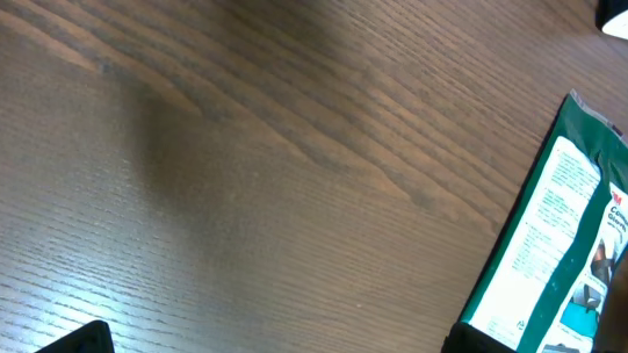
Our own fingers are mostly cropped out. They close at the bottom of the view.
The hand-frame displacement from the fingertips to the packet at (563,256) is 24.3 centimetres to the right, 10.2 centimetres down and 19.6 centimetres forward.
